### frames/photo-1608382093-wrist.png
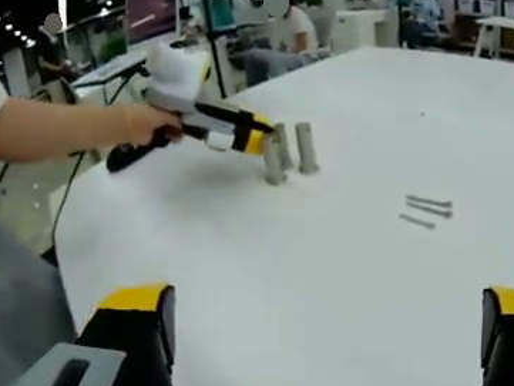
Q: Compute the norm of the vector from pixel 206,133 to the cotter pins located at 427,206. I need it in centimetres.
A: 26.5 cm
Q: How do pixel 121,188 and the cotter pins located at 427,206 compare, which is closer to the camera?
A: The cotter pins located at 427,206
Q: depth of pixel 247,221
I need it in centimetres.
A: 33.5 cm
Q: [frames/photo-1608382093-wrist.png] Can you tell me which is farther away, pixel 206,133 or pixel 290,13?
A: Pixel 290,13
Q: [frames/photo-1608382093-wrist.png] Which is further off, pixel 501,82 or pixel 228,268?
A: Pixel 501,82
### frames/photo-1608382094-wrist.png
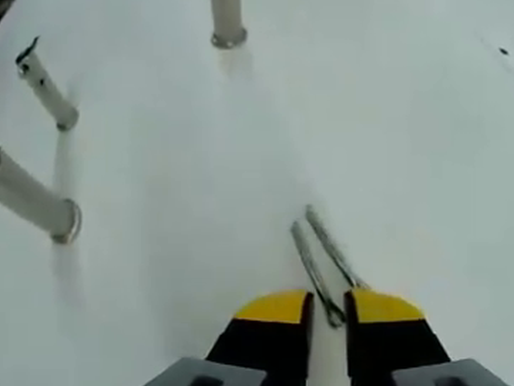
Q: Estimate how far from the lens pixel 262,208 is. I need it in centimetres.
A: 14.5 cm
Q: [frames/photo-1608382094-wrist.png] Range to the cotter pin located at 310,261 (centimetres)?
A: 13.3 cm
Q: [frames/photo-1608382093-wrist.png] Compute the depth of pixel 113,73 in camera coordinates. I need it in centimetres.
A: 59.7 cm
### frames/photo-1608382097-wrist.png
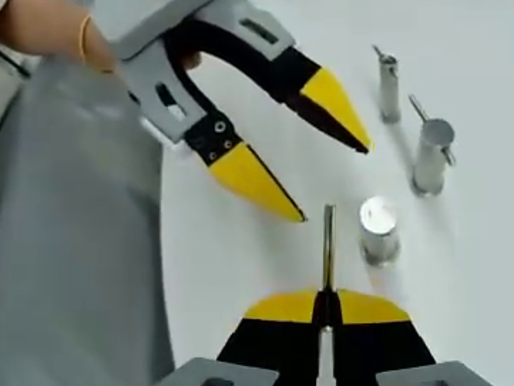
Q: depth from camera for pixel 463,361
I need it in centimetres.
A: 13.3 cm
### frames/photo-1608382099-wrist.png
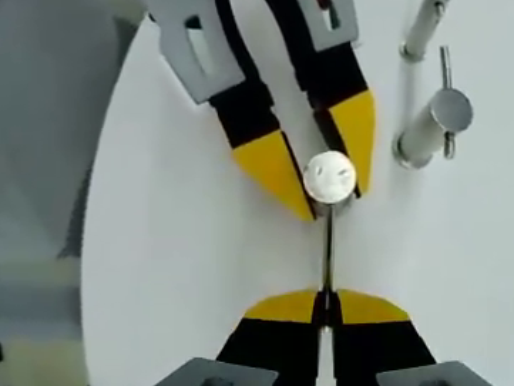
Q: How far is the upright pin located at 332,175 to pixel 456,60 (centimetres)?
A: 14.4 cm
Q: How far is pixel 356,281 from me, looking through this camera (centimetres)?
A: 15.8 cm
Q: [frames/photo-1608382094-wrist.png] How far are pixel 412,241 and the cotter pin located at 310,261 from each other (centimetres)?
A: 5.0 cm
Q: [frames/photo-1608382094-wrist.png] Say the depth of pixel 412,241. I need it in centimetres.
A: 13.1 cm
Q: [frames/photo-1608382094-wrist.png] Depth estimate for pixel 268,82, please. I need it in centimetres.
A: 17.7 cm
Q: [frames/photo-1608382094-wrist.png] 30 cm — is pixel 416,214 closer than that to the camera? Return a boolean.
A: True
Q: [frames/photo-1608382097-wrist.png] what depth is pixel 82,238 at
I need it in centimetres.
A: 23.7 cm
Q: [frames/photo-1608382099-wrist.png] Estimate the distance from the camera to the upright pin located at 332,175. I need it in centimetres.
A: 10.5 cm
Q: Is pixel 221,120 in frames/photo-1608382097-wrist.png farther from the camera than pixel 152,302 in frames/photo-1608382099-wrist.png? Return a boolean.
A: False
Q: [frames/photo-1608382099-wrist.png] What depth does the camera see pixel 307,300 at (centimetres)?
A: 9.8 cm
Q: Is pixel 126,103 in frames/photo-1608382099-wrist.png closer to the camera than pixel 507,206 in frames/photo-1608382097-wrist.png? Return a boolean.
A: False
